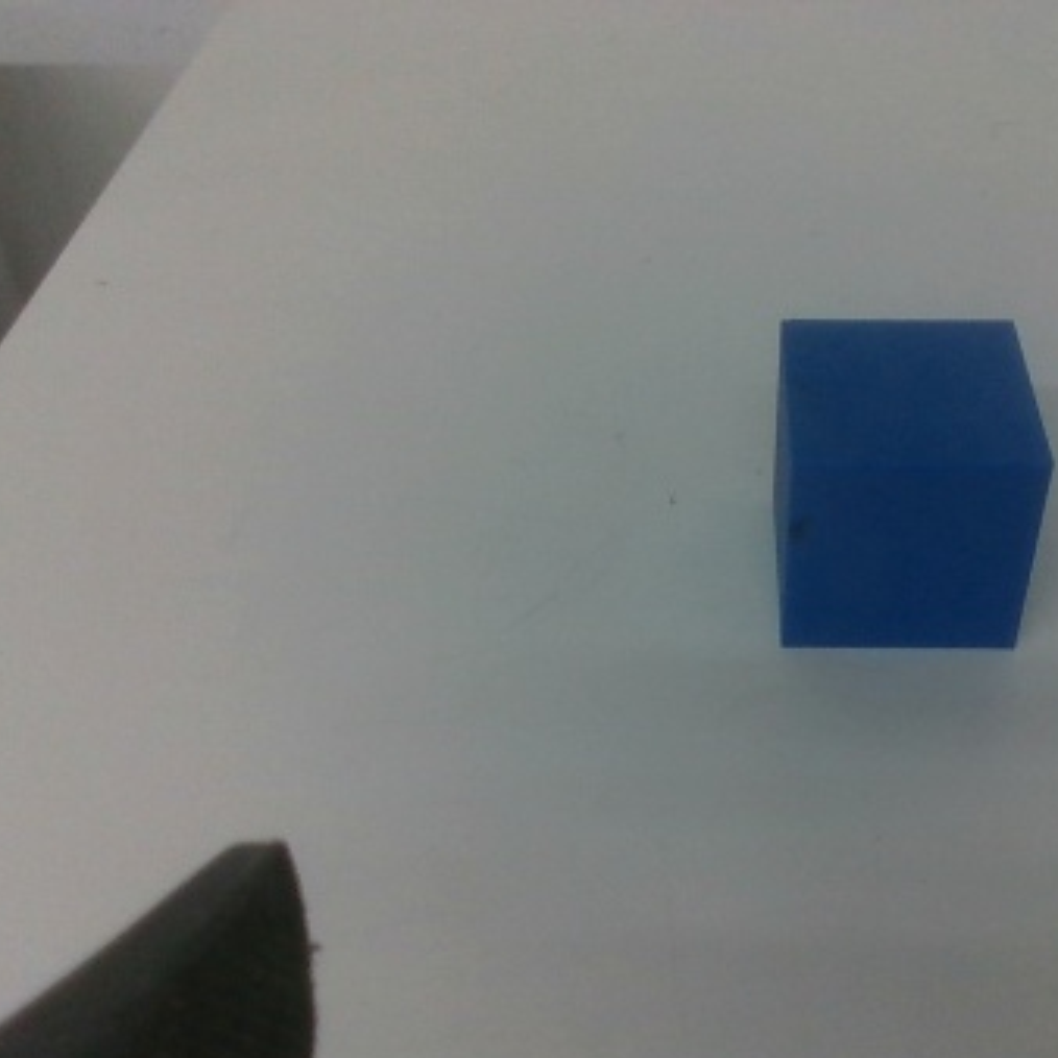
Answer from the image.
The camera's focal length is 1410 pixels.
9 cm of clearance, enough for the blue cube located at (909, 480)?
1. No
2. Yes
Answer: 2. Yes
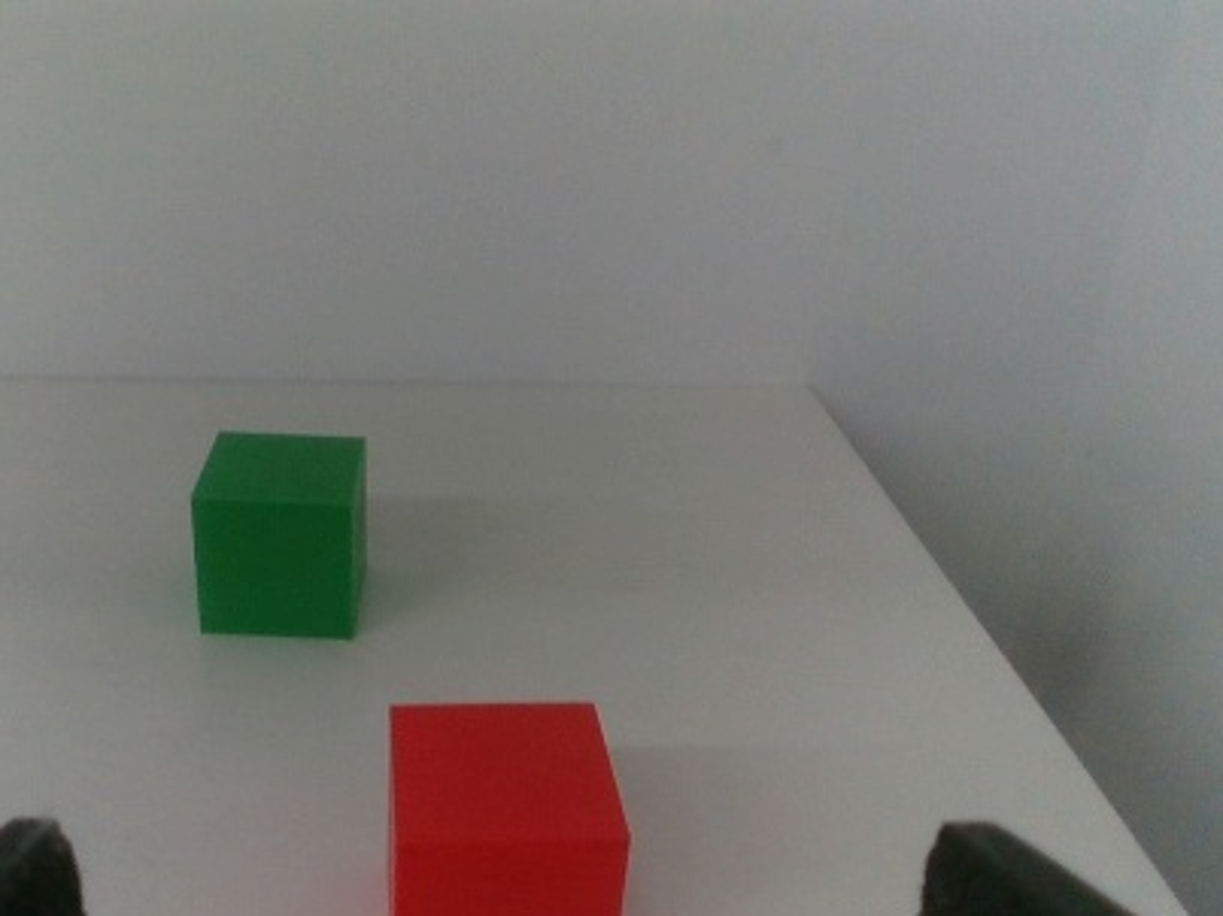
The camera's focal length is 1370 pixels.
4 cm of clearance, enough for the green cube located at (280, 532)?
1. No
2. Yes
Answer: 1. No
